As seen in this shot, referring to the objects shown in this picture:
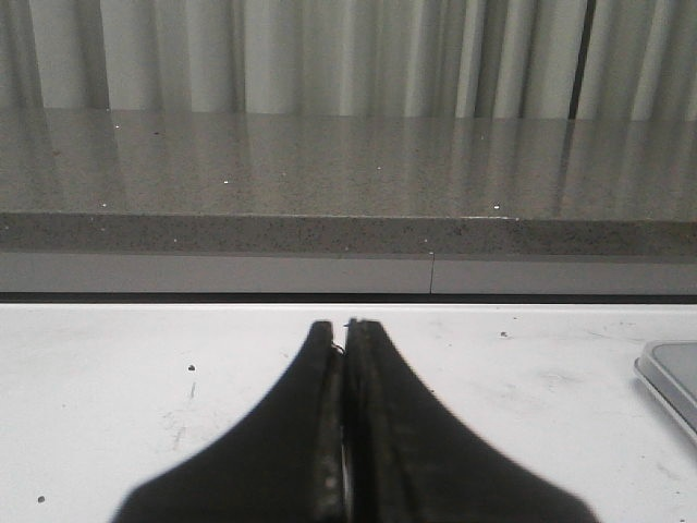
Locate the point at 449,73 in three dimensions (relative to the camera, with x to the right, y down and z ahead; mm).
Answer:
(210, -344, 1125)

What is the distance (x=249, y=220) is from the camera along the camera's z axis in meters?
0.514

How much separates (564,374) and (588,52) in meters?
0.872

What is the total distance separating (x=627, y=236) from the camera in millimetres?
531

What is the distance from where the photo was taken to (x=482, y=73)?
112.7 centimetres

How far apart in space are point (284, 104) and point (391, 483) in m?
1.101

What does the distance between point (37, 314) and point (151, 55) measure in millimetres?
727

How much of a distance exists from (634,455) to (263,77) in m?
0.936

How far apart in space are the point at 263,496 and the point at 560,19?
46.67 inches

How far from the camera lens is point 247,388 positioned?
1.372 ft

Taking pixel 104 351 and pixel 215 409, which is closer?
pixel 215 409

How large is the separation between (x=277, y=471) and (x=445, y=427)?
1.00 inches

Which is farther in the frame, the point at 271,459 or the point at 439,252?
the point at 439,252

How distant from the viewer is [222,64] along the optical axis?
3.562ft

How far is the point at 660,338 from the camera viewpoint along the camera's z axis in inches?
19.77

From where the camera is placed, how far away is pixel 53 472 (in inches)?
13.21

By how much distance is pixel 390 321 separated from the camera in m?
0.519

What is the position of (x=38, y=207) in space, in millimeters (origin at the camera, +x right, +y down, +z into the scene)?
(-297, -28, 515)

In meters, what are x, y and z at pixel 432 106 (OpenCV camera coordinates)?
(0.180, -0.282, 1.151)

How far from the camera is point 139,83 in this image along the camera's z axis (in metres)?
1.085

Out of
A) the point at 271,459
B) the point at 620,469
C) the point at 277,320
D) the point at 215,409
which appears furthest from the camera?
the point at 277,320

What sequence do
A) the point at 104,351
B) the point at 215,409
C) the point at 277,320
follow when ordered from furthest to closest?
the point at 277,320 > the point at 104,351 > the point at 215,409

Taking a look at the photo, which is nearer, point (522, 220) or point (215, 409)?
point (215, 409)
